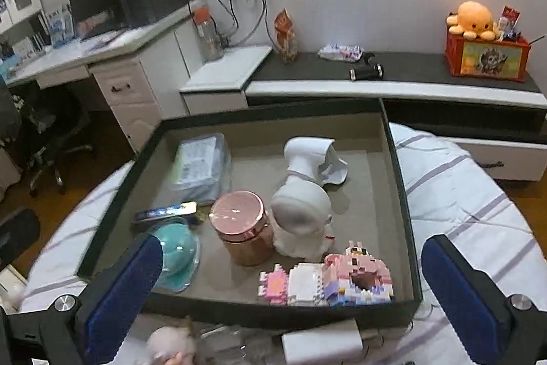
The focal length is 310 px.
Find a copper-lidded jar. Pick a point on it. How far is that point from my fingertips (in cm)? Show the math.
Where the fingertips would meet: at (292, 235), depth ≈ 12.9 cm
Copper-lidded jar: at (238, 217), depth ≈ 23.8 cm
Forward = object depth - fingertip depth = 23.8 - 12.9 = 10.9 cm
Right of the fingertips ≈ -4.1 cm
Down from the fingertips ≈ 1.6 cm
Straight-line distance = sqrt(forward^2 + right^2 + down^2) = sqrt(10.9^2 + (-4.1)^2 + 1.6^2) = 11.8 cm
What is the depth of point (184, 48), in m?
1.246
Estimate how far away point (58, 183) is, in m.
1.496
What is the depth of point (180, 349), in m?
0.175
